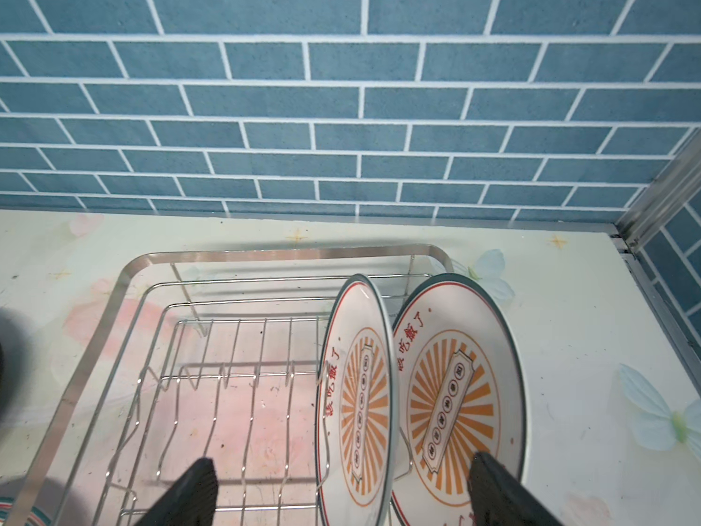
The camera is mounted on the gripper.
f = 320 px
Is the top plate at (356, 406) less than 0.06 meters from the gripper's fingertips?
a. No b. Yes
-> a
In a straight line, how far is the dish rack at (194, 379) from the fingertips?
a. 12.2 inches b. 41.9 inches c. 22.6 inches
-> a
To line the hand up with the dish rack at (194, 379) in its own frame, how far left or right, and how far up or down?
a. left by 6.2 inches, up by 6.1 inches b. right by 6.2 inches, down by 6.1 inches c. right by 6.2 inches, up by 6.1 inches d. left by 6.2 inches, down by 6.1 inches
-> d
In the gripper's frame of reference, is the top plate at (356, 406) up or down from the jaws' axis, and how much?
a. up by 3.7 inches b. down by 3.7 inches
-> b
